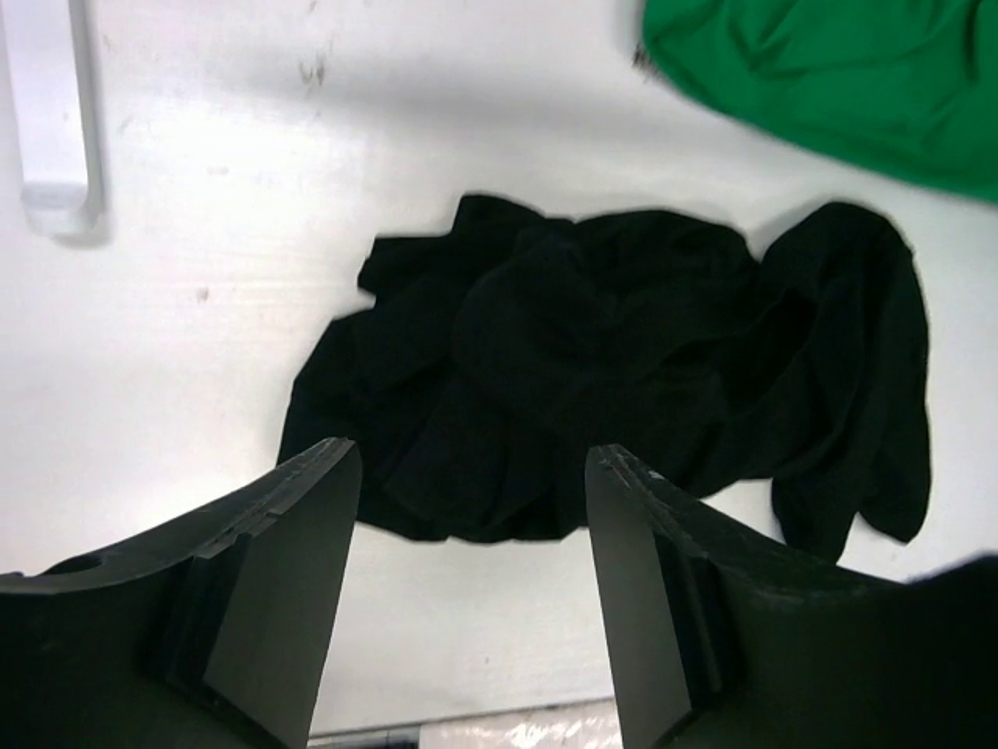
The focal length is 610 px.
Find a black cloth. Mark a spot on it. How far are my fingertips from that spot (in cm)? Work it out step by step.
Where the fingertips would meet: at (469, 453), depth ≈ 14.9 cm
Black cloth: at (527, 339), depth ≈ 26.3 cm
Ahead = object depth - fingertip depth = 26.3 - 14.9 = 11.4 cm
Right of the fingertips ≈ 2.1 cm
Down from the fingertips ≈ -3.6 cm
Straight-line distance = √(ahead² + right² + down²) = √(11.4² + 2.1² + (-3.6)²) = 12.1 cm
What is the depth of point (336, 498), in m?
0.131
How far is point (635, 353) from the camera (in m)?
0.282
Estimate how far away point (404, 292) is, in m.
0.315
